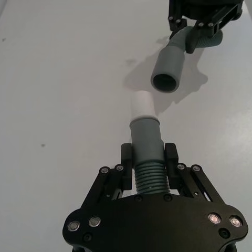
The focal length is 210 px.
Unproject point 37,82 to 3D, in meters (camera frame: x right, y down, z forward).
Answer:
(-0.151, -0.075, 0.362)

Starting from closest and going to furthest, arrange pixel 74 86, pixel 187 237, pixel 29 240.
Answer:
pixel 187 237 < pixel 29 240 < pixel 74 86

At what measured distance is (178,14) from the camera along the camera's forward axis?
0.226m

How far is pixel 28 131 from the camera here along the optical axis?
31.7cm

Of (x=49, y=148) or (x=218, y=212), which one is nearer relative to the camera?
(x=218, y=212)

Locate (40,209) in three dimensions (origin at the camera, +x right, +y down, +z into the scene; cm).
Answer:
(-10.4, 10.1, 25.8)

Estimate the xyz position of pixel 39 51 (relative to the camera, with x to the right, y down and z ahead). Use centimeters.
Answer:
(-16.4, -14.2, 40.3)

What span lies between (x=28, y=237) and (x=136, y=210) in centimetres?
21.3

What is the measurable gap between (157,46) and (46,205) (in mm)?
287

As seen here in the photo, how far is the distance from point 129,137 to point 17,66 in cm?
26.7

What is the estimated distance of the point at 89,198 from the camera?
0.113m

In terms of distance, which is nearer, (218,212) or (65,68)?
(218,212)

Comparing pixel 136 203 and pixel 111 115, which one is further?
pixel 111 115

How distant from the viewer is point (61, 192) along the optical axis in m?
0.262

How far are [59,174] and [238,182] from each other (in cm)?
21.6

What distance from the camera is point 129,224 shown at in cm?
8.7

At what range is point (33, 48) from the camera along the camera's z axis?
1.346 feet

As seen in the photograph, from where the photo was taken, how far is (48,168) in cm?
28.1

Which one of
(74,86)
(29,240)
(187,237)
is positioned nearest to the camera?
(187,237)

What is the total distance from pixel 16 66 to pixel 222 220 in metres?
0.420

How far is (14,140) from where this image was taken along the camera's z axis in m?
0.313

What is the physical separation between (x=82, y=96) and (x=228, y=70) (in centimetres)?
22.3

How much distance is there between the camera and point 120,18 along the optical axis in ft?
1.308
